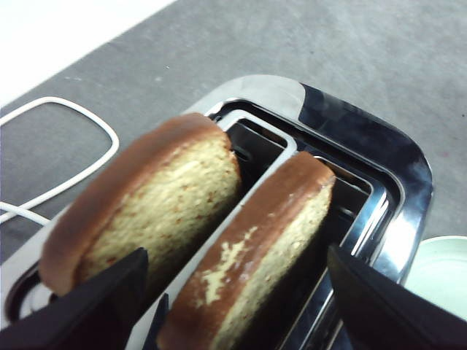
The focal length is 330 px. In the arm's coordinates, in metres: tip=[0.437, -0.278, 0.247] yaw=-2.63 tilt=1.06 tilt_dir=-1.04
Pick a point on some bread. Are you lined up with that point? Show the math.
Bread: at (265, 238)
Going straight down, the gripper lands at: (241, 254)
Offset right in the image ≈ 0.009 m
Offset up in the image ≈ 0.001 m
Image right, in the arm's axes = (cos(yaw), sin(yaw)) = (cos(-2.63), sin(-2.63)) = (-0.872, -0.490)
Image up, in the arm's axes = (-sin(yaw), cos(yaw)) = (0.490, -0.872)
Move = offset right × image right + offset up × image up = 0.009 × (-0.872, -0.490) + 0.001 × (0.490, -0.872) = (-0.007, -0.005) m
New position = tip + move = (0.437, -0.278) + (-0.007, -0.005) = (0.430, -0.283) m
Length of the move = √((-0.007)² + (-0.005)²) = 0.009 m
Lined up (within 0.02 m)? 0.009 < 0.02, so yes
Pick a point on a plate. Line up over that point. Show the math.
Plate: at (436, 277)
Going straight down, the gripper lands at: (241, 254)
Offset right in the image ≈ 0.192 m
Offset up in the image ≈ 0.082 m (measured parallel to the ground, though from here the point appears below the landing spot)
Image right, in the arm's axes = (cos(yaw), sin(yaw)) = (cos(-2.63), sin(-2.63)) = (-0.872, -0.490)
Image up, in the arm's axes = (-sin(yaw), cos(yaw)) = (0.490, -0.872)
Move = offset right × image right + offset up × image up = 0.192 × (-0.872, -0.490) + 0.082 × (0.490, -0.872) = (-0.127, -0.166) m
New position = tip + move = (0.437, -0.278) + (-0.127, -0.166) = (0.310, -0.444) m
Length of the move = √((-0.127)² + (-0.166)²) = 0.209 m
Lined up to begin with (within 0.02 m)? 0.209 ≥ 0.02, so no
